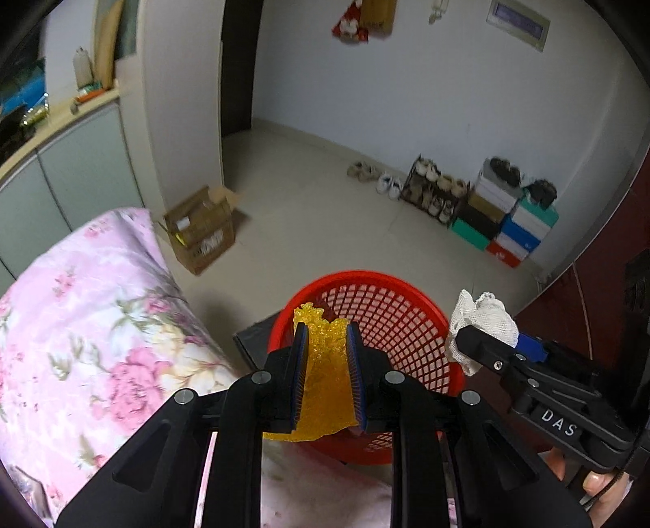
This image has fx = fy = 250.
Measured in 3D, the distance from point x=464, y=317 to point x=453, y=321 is 8 mm.
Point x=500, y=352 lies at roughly 109 mm from the camera.
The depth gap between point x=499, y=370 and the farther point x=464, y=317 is 36 mm.
